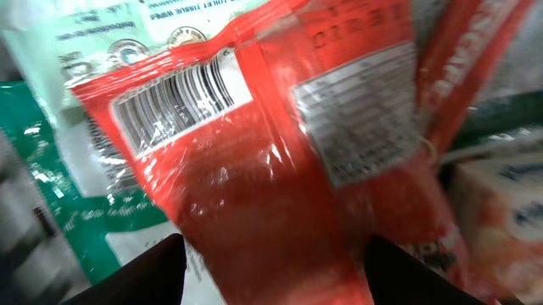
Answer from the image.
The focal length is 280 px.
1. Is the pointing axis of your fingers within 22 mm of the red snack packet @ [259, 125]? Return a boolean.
false
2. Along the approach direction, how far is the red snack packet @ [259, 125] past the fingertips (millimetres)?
The red snack packet @ [259, 125] is 8 mm ahead.
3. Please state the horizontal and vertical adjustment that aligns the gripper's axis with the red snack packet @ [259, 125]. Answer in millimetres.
To center the red snack packet @ [259, 125] on the tool axis, the gripper moves 4 mm to the left and 43 mm up.
